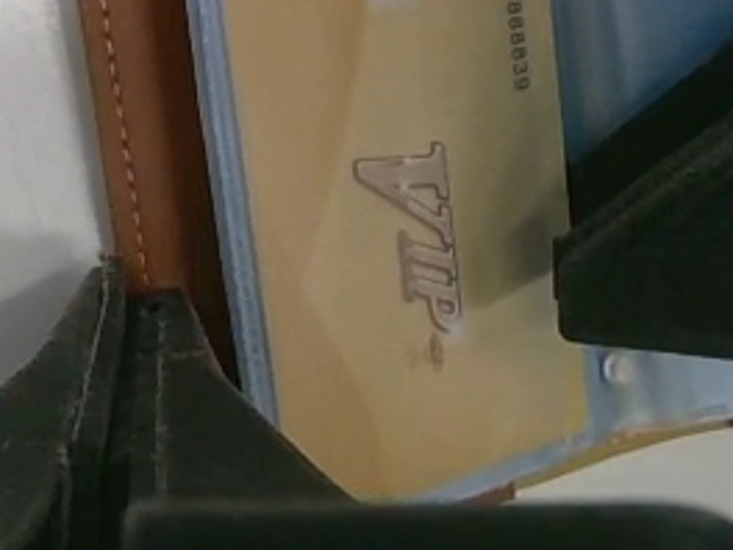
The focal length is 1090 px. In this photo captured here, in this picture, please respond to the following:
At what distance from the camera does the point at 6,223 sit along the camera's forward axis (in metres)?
0.142

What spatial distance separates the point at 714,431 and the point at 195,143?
0.113 metres

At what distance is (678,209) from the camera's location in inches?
5.67

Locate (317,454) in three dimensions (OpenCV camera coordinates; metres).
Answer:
(-0.007, 0.025, 0.156)

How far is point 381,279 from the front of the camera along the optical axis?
156mm

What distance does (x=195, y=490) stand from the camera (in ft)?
0.263

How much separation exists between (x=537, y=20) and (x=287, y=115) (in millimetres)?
43

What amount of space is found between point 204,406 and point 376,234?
0.198ft

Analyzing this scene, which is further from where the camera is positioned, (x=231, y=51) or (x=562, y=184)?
(x=562, y=184)

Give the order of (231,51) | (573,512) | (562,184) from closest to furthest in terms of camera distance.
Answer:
(573,512), (231,51), (562,184)

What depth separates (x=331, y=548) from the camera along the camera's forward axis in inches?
1.33

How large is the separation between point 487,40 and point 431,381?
5.0cm

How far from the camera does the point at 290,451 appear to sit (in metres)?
0.090

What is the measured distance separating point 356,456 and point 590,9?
7.5cm

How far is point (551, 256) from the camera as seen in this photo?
170mm

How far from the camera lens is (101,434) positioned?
3.59 inches

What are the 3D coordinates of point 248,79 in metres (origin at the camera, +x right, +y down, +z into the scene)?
(-0.016, -0.026, 0.142)

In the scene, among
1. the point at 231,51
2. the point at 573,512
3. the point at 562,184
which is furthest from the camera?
the point at 562,184

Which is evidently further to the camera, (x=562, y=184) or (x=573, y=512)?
(x=562, y=184)

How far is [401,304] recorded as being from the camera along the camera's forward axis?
0.158 m

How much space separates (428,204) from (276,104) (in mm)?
28

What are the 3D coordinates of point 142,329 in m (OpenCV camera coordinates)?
(-0.025, 0.006, 0.122)

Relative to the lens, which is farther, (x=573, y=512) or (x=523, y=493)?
(x=523, y=493)
